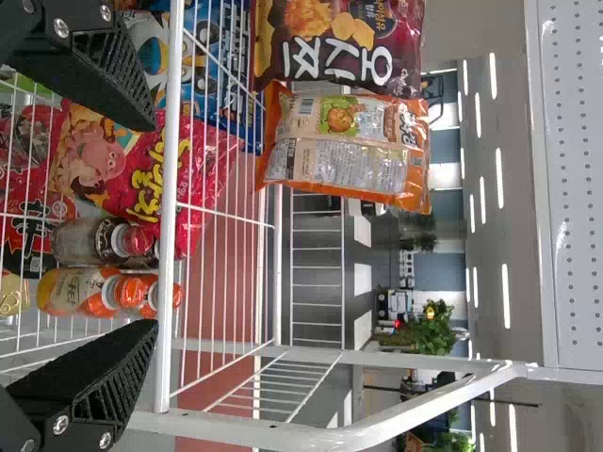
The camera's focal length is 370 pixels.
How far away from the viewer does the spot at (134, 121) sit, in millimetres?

159 mm.

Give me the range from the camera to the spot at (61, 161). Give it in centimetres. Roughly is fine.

48 cm.

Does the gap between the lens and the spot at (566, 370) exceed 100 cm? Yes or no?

No.

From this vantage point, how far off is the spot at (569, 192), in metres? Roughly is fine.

0.45 m.

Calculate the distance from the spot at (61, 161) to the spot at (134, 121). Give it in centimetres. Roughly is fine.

41 cm.

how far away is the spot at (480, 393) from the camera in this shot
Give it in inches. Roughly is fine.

15 in.

